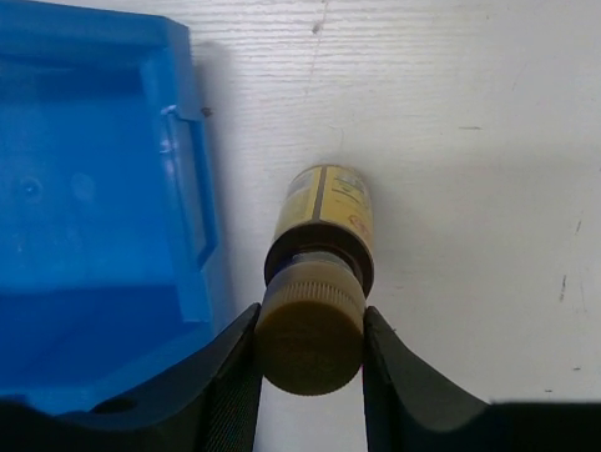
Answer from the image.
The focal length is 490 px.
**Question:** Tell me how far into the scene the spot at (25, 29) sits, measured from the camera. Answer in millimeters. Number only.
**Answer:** 175

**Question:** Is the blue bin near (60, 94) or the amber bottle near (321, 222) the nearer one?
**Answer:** amber bottle

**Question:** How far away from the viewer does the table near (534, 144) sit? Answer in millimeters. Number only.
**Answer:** 261

